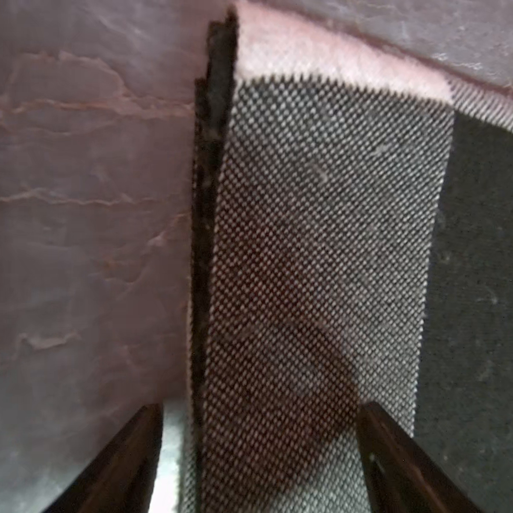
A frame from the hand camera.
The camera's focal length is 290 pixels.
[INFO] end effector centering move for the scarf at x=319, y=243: right by 1.8 centimetres; up by 5.0 centimetres
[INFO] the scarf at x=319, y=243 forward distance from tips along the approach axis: 1.9 centimetres
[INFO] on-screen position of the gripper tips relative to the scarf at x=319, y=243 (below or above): below
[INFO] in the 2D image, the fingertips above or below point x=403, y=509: above
